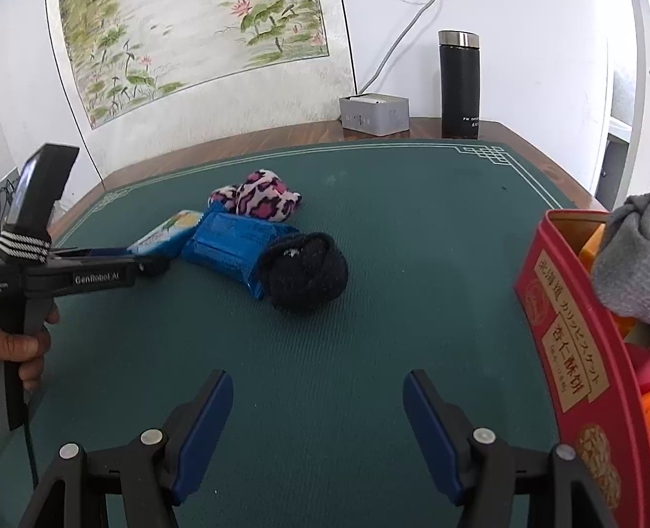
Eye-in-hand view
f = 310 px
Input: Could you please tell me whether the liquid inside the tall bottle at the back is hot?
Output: I'm sorry, but I can't tell the temperature of anything inside the bottle from a photo.
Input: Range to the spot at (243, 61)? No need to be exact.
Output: 54 cm.
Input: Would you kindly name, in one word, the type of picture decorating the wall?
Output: Floral
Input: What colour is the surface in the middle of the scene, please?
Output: Dark green
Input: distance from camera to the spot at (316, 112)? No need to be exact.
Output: 61 cm.
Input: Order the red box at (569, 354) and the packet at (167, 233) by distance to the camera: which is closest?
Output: The red box.
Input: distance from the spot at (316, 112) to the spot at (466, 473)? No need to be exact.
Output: 67 cm.
